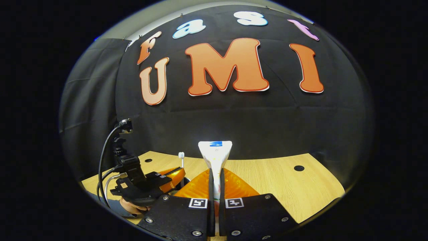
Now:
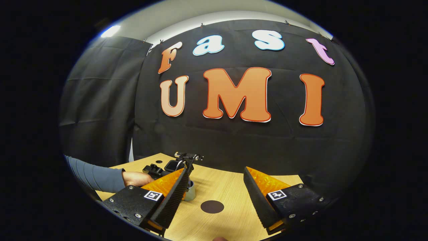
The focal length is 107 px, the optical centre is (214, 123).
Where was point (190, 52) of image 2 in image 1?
[170, 37]
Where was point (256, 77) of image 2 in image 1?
[244, 46]
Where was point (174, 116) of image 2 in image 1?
[157, 104]
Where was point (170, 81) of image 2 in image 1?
[149, 68]
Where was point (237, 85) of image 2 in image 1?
[224, 55]
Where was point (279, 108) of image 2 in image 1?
[276, 75]
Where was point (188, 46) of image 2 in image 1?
[167, 33]
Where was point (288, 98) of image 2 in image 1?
[282, 64]
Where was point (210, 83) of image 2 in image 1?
[193, 58]
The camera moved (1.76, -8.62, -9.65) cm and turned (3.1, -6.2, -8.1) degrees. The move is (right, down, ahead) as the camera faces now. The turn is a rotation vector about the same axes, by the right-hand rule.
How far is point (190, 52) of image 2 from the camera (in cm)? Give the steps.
In image 1: (170, 37)
Lens distortion: too large to triangulate
Estimated depth ≈ 58.9 cm
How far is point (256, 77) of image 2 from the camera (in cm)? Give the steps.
In image 1: (244, 46)
Lens distortion: too large to triangulate
Estimated depth ≈ 42.9 cm
